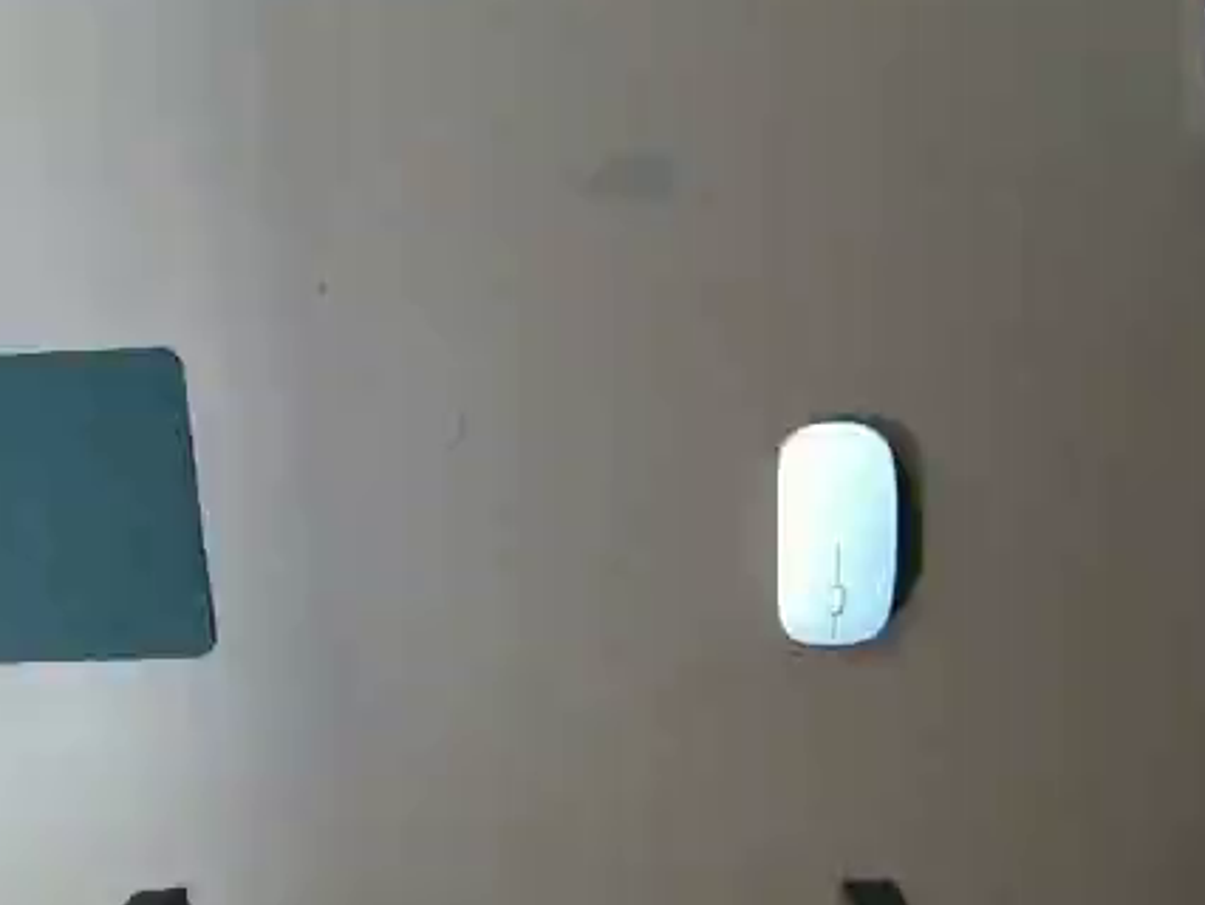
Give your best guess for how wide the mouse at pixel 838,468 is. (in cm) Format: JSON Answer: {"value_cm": 5.8}
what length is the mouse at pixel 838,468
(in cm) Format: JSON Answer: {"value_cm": 11.3}
